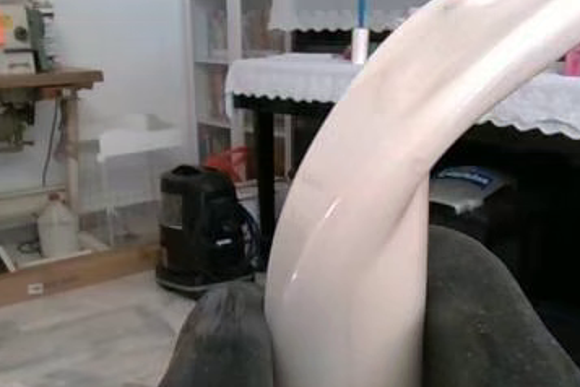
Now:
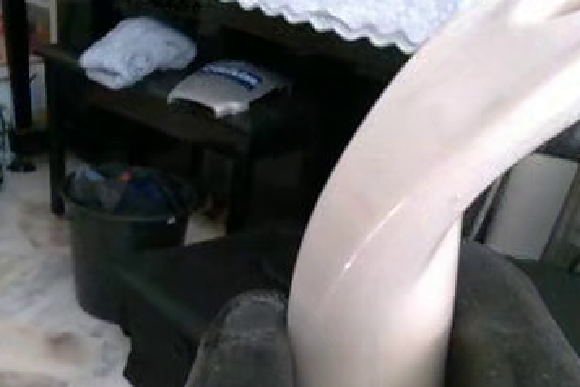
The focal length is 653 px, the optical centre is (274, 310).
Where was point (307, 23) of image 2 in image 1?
[536, 129]
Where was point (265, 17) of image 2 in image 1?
[497, 128]
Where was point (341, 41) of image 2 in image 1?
[570, 140]
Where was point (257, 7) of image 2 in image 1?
[489, 121]
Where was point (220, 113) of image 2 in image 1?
[459, 210]
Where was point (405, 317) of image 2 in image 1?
moved
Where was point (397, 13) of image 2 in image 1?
out of view
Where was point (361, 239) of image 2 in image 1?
moved
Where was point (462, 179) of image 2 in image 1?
moved
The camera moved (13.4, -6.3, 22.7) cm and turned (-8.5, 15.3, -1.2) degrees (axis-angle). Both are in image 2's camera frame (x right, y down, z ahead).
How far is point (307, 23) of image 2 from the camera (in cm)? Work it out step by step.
Match in image 1: (536, 129)
Lens distortion: small
With the camera's turn undone = (536, 129) rotated by (8.5, -15.3, 1.2) degrees = (362, 40)
Parallax in x = 362 − 307 = 55 px
Pixels from centre = 362 − 274 = 88 px
Depth = (focal length × move right − pixels from centre × move ahead) ÷ parallax = (653 × 13.4 − 88 × 22.7) ÷ 55 = (8750.2 − 1997.6) ÷ 55 = 6752.6 ÷ 55 = 122.8 cm
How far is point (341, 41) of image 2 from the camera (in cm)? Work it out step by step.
Match in image 1: (570, 140)
Lens distortion: small
With the camera's turn undone = (570, 140) rotated by (8.5, -15.3, 1.2) degrees = (391, 54)
Parallax in x = 391 − 341 = 50 px
Pixels from centre = 391 − 274 = 117 px
Depth = (focal length × move right − pixels from centre × move ahead) ÷ parallax = (653 × 13.4 − 117 × 22.7) ÷ 50 = (8750.2 − 2655.9) ÷ 50 = 6094.3 ÷ 50 = 121.9 cm
